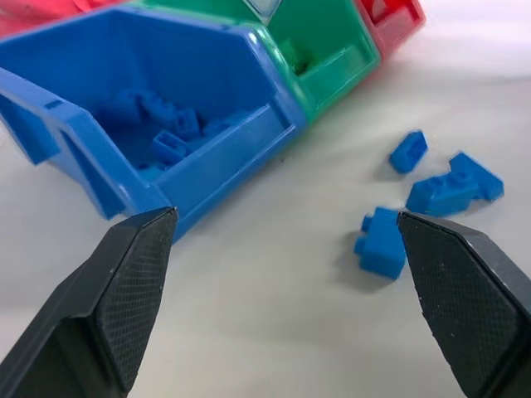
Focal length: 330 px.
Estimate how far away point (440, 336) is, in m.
0.078
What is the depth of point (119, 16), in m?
0.240
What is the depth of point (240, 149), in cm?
18.7
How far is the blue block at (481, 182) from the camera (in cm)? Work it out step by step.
True size ≈ 3.7 cm
Edge pixels: (451, 160), (501, 196)
Apparent size = sqrt((501 - 451)^2 + (196 - 160)^2) = 62 px
Depth = focal length * true size / apparent size = 330 * 3.7 / 62 = 19.7 cm
